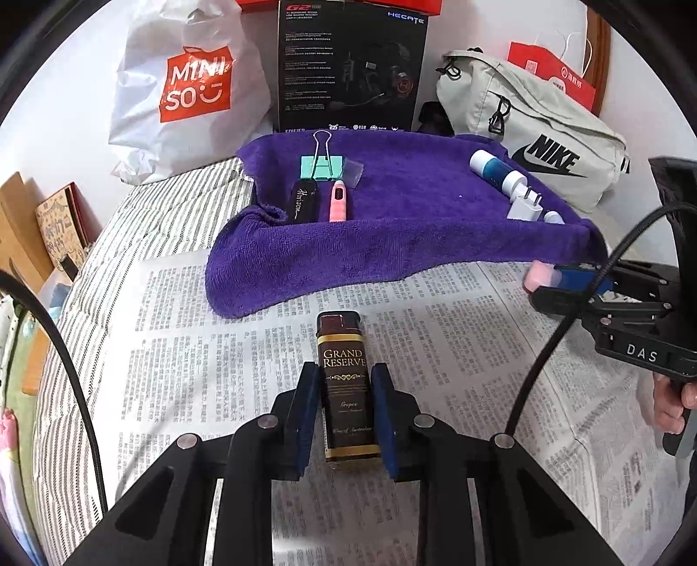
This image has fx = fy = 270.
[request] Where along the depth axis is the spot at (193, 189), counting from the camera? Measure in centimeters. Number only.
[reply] 25.2
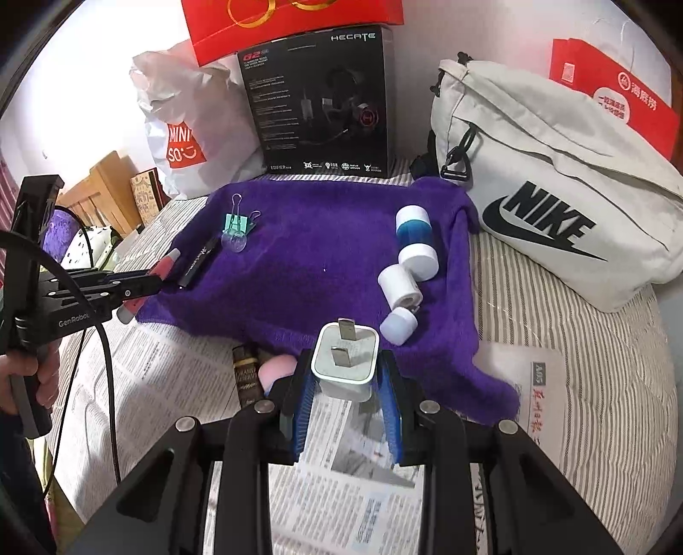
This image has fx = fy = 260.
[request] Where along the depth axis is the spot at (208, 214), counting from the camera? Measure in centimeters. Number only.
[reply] 31.9
